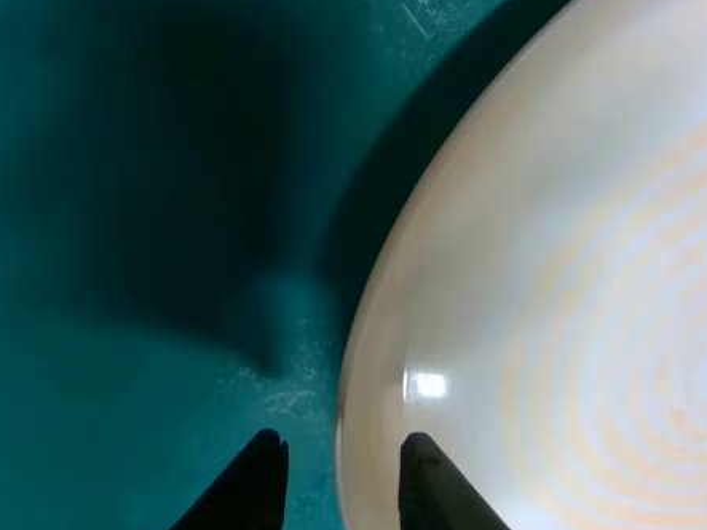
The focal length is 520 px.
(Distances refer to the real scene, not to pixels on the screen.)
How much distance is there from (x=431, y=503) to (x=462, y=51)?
70 mm

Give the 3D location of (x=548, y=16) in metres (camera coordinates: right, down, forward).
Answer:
(0.031, -0.040, 0.084)

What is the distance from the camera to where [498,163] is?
0.290ft

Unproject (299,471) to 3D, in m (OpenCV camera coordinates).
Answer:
(-0.013, 0.048, 0.119)

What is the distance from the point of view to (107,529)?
0.394 feet

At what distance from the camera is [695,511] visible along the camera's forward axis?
127 millimetres

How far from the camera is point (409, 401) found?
103 millimetres

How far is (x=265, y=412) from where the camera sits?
11.2 centimetres

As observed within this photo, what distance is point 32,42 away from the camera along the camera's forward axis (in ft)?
0.269

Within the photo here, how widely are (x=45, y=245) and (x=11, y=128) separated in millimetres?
21

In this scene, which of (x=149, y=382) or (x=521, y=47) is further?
(x=149, y=382)

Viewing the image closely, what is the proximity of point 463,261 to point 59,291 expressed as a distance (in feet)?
0.250

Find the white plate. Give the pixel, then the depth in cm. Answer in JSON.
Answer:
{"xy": [629, 304], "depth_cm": 10.3}

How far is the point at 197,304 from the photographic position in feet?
0.331

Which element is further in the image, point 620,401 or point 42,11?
point 620,401

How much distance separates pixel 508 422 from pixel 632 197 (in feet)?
0.166

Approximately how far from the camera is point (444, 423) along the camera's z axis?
0.347 feet
